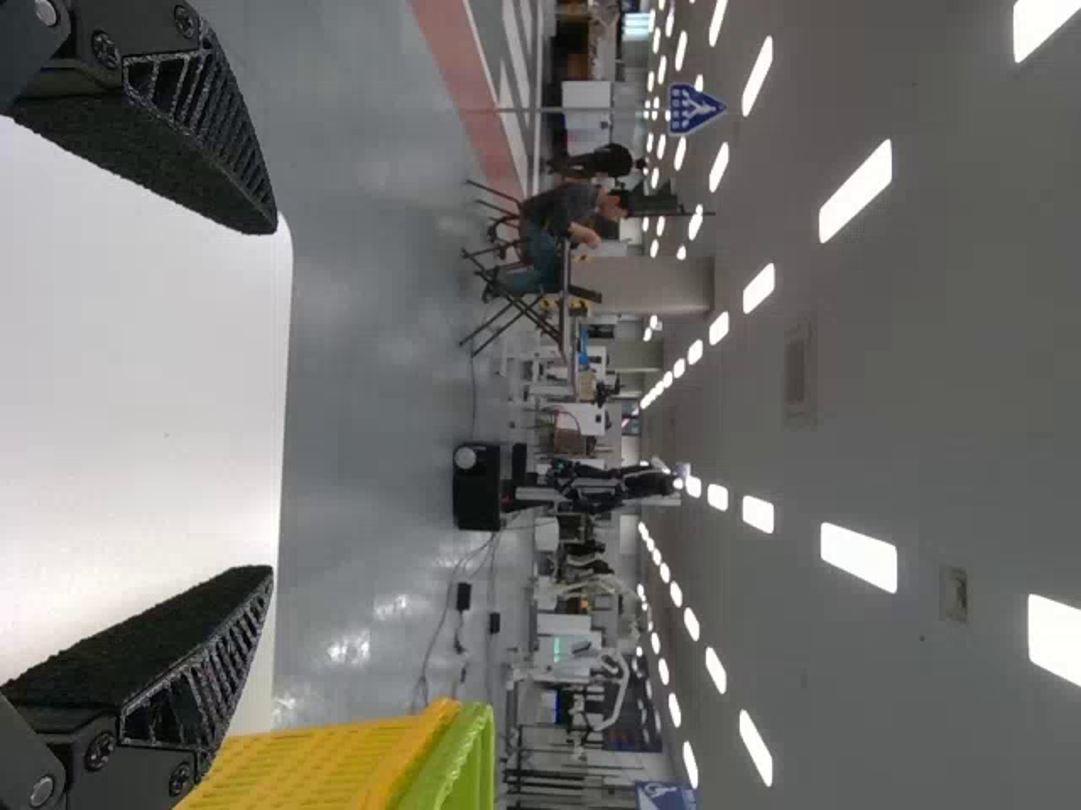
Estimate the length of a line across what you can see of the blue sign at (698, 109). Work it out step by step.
Actual size ≈ 45.9 cm
Edge pixels: (669, 109), (725, 109)
Size in the image = 725 − 669 = 56 px
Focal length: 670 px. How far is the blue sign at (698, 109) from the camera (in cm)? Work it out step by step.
Depth = focal length × actual size / size in the image = 670 × 45.9 / 56 = 549.2 cm
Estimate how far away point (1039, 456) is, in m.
2.60
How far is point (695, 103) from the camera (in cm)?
555.9
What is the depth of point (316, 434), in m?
2.38
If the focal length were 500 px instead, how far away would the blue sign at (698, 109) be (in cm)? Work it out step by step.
Depth = focal length × actual size / size in the image = 500 × 45.9 / 56 = 409.8 cm
